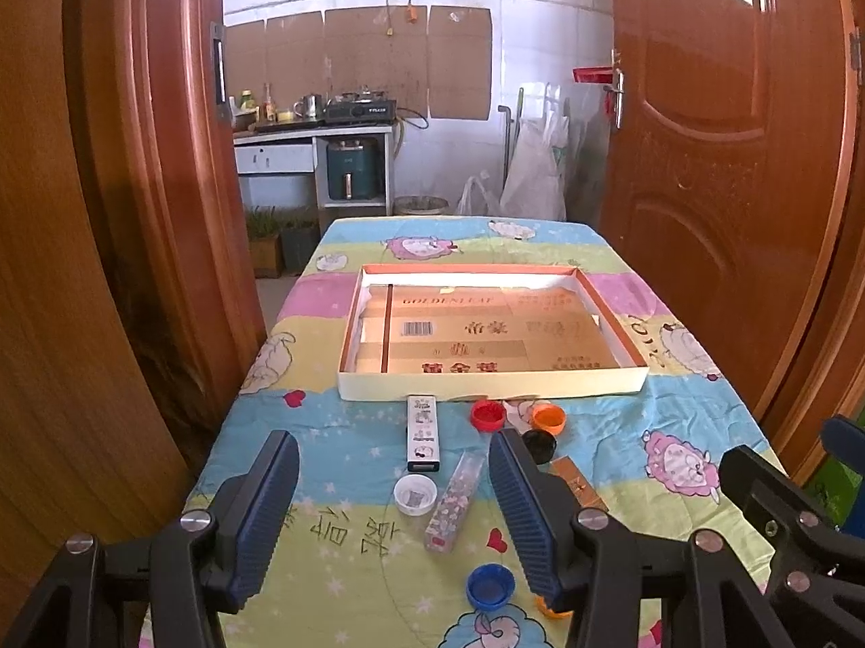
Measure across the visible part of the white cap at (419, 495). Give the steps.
Real size ≈ 3.2 cm
Opposite edges: (393, 495), (437, 495)
Size in pixels = 437 − 393 = 44 px
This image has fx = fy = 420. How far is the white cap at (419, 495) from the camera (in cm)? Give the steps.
Depth = focal length × real size / size in pixels = 420 × 3.2 / 44 = 30.5 cm
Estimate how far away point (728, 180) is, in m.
0.58
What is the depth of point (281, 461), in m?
0.10
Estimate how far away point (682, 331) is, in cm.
46.2
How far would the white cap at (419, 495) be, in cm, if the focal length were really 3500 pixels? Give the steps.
Depth = focal length × real size / size in pixels = 3500 × 3.2 / 44 = 254.5 cm
